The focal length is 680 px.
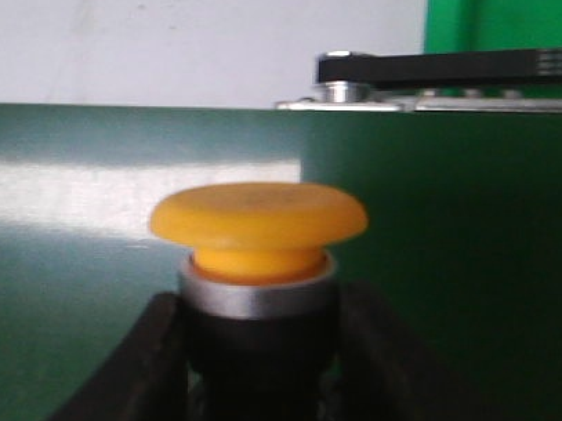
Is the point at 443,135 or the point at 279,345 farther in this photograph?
the point at 443,135

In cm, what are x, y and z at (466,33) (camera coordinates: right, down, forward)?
(7.9, -7.6, 29.1)

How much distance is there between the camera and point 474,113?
0.791ft

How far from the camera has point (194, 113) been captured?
252 mm

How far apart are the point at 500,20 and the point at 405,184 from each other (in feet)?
0.357

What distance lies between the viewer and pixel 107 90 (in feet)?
1.084

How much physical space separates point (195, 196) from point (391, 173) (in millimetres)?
142

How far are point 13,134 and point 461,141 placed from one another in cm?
16.9

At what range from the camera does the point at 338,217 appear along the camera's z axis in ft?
0.346

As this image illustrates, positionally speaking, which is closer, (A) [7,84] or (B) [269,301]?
(B) [269,301]

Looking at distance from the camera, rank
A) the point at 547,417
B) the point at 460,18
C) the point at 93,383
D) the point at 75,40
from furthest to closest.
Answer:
the point at 75,40
the point at 460,18
the point at 547,417
the point at 93,383

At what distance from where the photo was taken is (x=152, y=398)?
0.271ft

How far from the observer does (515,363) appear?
0.241m

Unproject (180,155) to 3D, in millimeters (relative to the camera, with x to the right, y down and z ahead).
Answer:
(-38, -21, 253)

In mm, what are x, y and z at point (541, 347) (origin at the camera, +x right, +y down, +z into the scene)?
(88, 46, 240)

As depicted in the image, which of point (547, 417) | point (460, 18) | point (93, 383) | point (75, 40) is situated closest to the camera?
point (93, 383)

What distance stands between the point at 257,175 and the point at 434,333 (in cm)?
8.3

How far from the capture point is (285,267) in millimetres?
103

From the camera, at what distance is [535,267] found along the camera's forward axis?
9.45 inches

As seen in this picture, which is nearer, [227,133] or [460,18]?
[227,133]

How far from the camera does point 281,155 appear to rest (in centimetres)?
24.8

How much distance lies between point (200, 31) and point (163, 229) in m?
0.238

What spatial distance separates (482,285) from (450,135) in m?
0.053
